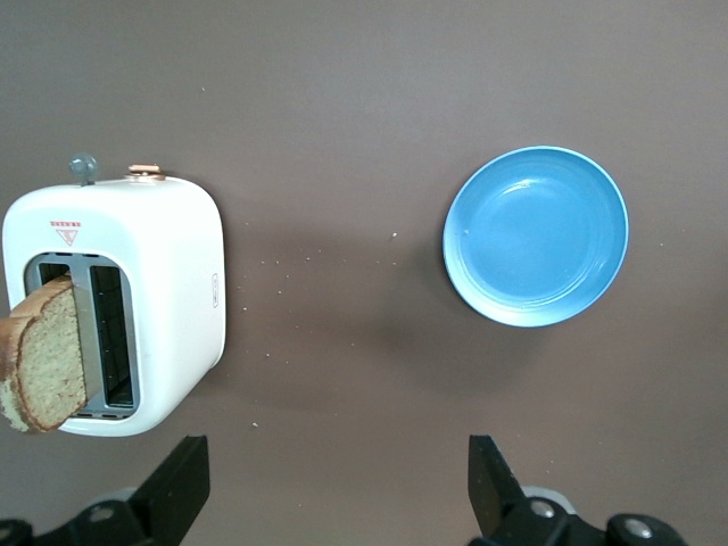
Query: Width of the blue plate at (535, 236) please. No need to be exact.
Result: Best guess: 20cm.
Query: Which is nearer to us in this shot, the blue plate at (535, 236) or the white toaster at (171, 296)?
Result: Closer: the white toaster
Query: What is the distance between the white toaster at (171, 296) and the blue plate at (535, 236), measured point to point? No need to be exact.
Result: The distance is about 38cm.
